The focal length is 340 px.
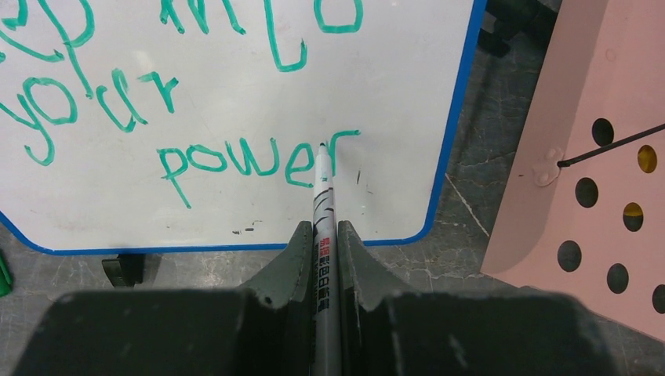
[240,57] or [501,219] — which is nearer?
[240,57]

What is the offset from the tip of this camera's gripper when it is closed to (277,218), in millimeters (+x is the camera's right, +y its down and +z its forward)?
(-36, 3, 83)

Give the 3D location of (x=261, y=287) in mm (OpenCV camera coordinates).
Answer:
(-16, 22, 76)

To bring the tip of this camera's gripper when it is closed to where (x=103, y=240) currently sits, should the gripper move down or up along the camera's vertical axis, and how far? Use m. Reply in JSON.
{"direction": "down", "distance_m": 0.021}

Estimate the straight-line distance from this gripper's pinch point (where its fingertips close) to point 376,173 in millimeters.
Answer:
71

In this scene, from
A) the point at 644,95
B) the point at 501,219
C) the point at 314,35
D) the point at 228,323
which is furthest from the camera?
the point at 644,95

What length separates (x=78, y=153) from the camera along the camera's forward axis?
0.645ft

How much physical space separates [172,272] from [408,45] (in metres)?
0.24

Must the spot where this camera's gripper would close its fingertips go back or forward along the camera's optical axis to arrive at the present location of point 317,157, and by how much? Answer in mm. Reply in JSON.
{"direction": "forward", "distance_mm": 25}

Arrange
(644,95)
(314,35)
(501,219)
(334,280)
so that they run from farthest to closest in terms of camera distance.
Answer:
1. (644,95)
2. (501,219)
3. (314,35)
4. (334,280)

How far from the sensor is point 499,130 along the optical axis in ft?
0.94

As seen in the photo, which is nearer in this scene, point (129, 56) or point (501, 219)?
point (129, 56)

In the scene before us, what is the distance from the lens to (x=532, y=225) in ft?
0.55

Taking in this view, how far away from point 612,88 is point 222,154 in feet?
0.85

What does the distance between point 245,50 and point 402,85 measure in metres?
0.08

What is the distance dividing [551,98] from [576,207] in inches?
2.86

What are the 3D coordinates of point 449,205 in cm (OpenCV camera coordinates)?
(9.8, 1.3, 27.8)

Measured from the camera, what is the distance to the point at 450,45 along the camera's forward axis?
6.27 inches

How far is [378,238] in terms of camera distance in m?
0.25

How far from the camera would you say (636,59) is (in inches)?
9.14

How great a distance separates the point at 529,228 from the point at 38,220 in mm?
308

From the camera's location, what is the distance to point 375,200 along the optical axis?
0.733 ft

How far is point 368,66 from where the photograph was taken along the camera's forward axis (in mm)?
166

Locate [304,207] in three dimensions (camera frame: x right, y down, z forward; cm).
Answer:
(-1.7, 1.2, 22.6)

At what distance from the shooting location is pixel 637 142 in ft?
0.75

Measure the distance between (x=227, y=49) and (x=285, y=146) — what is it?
0.194 feet

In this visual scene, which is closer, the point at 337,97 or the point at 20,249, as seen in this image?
the point at 337,97
